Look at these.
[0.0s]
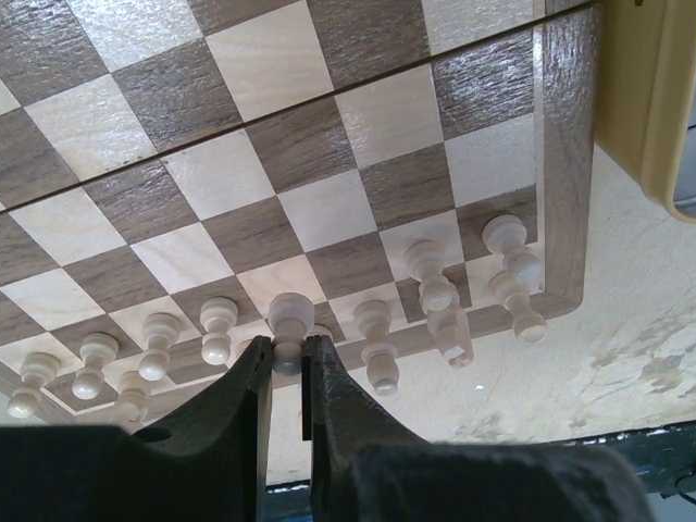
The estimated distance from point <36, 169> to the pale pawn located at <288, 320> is 9.9 cm.
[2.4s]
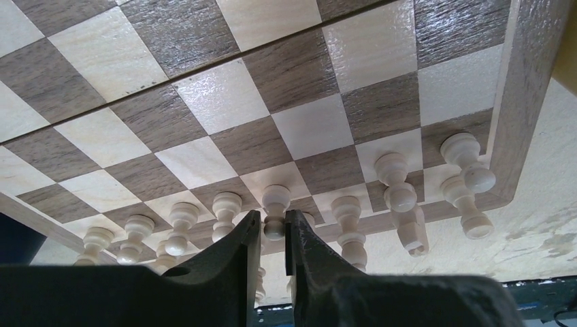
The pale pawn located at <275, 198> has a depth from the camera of 15.8 cm.
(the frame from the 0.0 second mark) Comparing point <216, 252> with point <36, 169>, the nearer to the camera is point <36, 169>.
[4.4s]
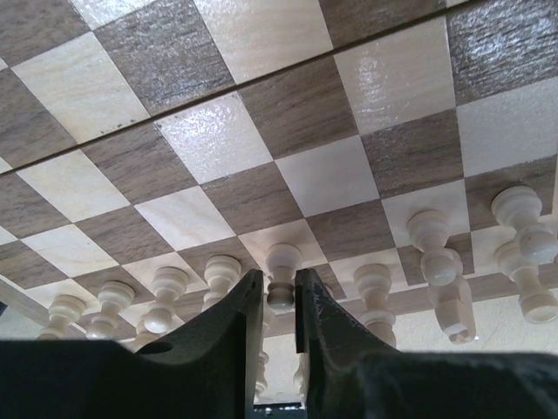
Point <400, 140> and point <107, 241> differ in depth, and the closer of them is point <400, 140>.
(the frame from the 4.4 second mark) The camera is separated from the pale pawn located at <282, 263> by 16.0 cm.
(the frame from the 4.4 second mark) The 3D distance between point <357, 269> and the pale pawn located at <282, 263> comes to 3.6 cm.
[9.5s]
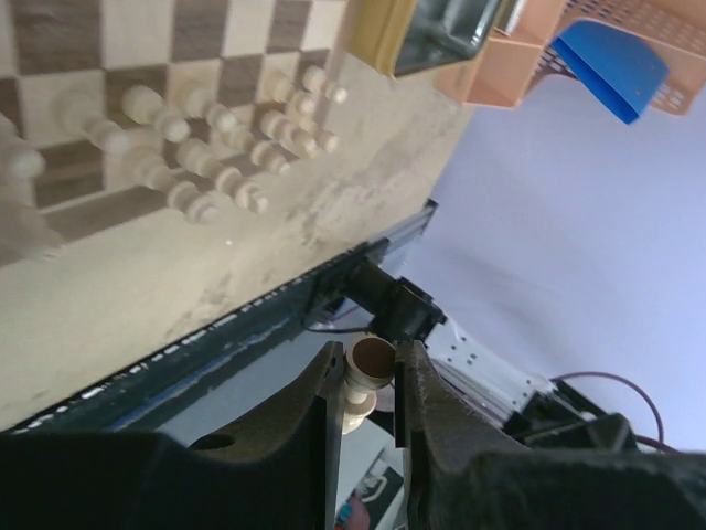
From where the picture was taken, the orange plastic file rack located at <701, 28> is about 59.6 cm away.
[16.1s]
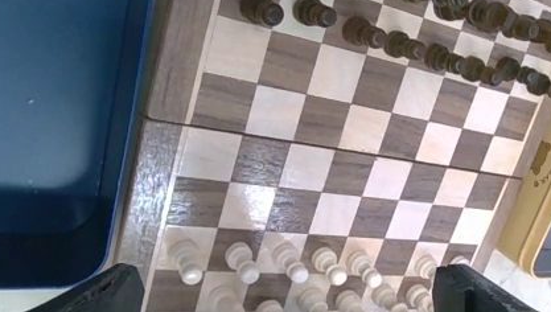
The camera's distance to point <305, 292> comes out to 37.7 cm.
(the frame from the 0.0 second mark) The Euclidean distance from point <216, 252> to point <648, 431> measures 37.8 cm.
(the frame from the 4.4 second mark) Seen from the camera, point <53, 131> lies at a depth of 13.0 cm.
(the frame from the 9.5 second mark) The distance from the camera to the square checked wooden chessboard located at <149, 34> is 20.5 cm.
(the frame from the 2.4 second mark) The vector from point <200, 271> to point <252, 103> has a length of 7.2 cm.
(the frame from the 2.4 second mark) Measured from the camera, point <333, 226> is 19.0 cm away.
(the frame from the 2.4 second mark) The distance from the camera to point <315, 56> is 10.8 cm.
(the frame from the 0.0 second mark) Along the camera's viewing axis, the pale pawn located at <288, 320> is 15.6 cm out.
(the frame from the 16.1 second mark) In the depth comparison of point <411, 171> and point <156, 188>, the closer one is point <156, 188>.
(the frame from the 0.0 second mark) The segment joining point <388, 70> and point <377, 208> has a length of 5.1 cm.
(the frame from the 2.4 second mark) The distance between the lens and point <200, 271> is 7.1 cm.
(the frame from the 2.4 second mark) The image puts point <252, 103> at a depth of 12.2 cm.
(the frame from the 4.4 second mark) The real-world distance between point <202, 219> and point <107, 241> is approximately 4.7 cm.
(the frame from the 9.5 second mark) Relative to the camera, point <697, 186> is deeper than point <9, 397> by 37.3 cm.
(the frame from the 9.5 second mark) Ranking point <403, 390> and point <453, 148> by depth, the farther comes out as point <453, 148>.
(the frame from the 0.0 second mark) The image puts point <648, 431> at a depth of 38.1 cm.
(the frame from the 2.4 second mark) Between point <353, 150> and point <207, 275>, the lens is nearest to point <207, 275>.
